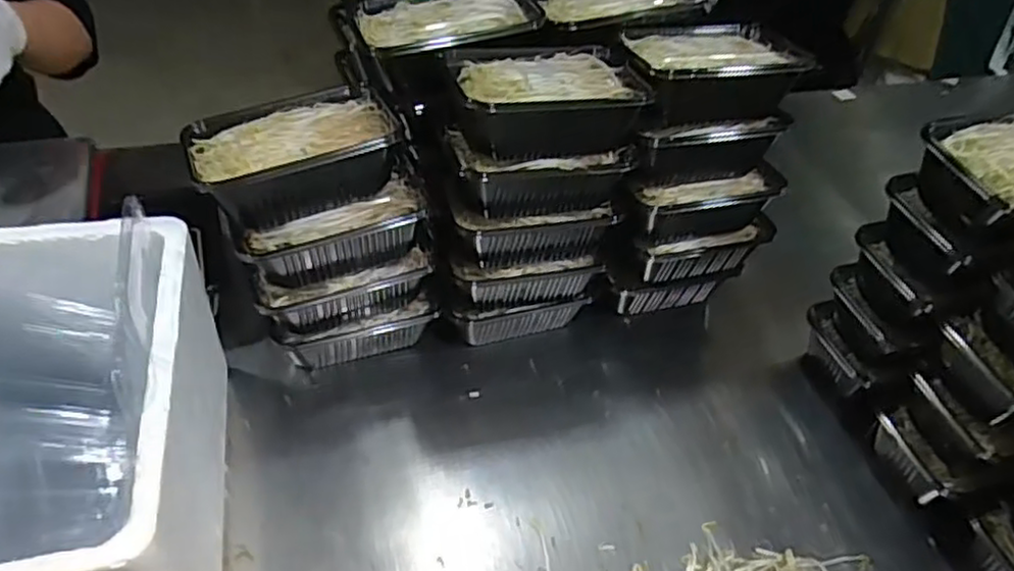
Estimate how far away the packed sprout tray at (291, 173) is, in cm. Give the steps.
Edge pixels: (195, 182), (400, 131)
Real size ≈ 19.2 cm
Size in the image = √((400 - 195)² + (182 - 131)²) = 211 px
Focal length ≈ 710 px
Depth = focal length · real size / size in the image = 710 · 19.2 / 211 = 64.6 cm
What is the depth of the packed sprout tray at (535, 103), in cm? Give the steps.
Edge pixels: (449, 102), (649, 98)
Real size ≈ 18.6 cm
Size in the image = √((649 - 449)² + (102 - 98)²) = 200 px
Depth = focal length · real size / size in the image = 710 · 18.6 / 200 = 66.0 cm
